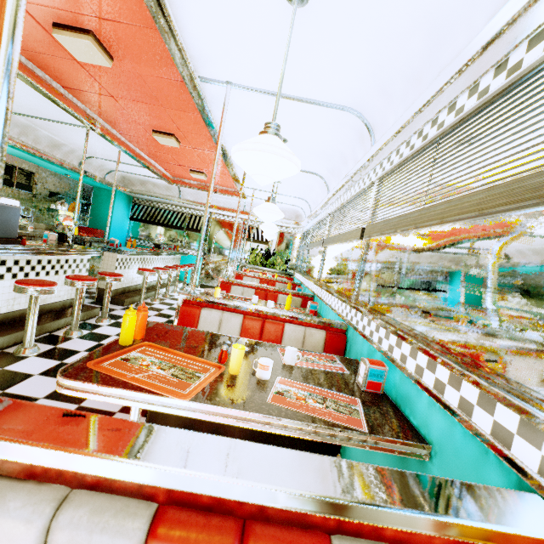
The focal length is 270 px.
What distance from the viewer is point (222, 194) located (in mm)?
7520

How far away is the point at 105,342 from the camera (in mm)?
3766

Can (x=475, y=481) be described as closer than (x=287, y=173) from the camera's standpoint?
Yes

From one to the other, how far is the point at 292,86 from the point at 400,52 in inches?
36.7

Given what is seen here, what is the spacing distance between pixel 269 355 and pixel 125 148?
16.6ft

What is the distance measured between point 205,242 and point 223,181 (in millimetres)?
3076

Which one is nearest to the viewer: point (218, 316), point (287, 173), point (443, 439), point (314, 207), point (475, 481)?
point (475, 481)

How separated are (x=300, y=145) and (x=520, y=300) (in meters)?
3.23

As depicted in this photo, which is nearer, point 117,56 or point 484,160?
point 484,160

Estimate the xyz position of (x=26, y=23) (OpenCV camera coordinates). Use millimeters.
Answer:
(-2189, -2219, 2428)

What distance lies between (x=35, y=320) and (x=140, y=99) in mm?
2944

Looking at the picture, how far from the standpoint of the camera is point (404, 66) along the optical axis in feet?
6.05

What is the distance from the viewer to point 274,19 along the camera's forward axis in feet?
5.81

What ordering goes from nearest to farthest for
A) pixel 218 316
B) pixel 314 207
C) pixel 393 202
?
pixel 393 202 → pixel 218 316 → pixel 314 207

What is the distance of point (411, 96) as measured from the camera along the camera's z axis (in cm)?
190

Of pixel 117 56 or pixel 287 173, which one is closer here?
pixel 287 173

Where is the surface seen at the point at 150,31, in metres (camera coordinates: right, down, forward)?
(-1.00, -1.98, 2.24)

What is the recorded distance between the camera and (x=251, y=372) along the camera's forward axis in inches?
62.7

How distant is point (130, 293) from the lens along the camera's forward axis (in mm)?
6211

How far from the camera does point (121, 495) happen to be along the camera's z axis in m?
0.64

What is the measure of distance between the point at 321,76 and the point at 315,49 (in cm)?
28

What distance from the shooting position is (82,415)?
28.6 inches

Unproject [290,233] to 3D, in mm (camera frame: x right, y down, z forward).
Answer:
(631, -1335, 9391)
